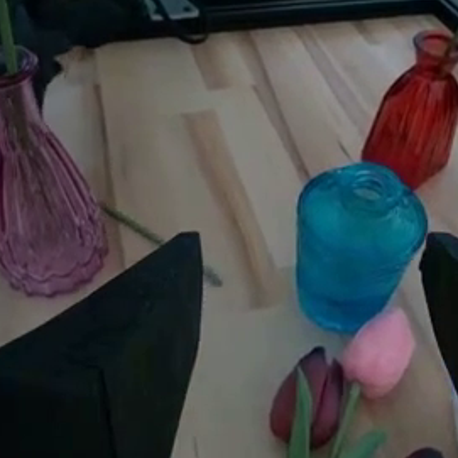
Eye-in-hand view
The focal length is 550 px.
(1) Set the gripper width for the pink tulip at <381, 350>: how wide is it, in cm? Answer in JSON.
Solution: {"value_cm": 3.1}
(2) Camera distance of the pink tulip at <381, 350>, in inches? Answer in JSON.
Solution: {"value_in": 11.3}
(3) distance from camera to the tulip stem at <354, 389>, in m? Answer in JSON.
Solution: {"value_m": 0.281}
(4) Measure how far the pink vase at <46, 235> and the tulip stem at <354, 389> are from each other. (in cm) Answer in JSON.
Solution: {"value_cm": 18.7}
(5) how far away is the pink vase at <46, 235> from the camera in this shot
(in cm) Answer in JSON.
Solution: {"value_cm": 30.7}
